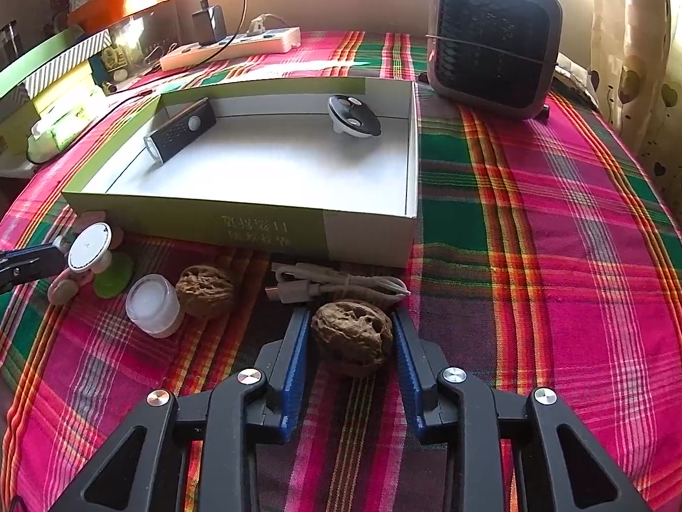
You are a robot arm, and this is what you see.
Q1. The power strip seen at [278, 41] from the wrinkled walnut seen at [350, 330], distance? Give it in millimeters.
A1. 434

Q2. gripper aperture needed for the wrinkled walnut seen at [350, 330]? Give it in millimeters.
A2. 27

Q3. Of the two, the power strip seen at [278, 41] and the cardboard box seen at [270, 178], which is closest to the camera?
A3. cardboard box

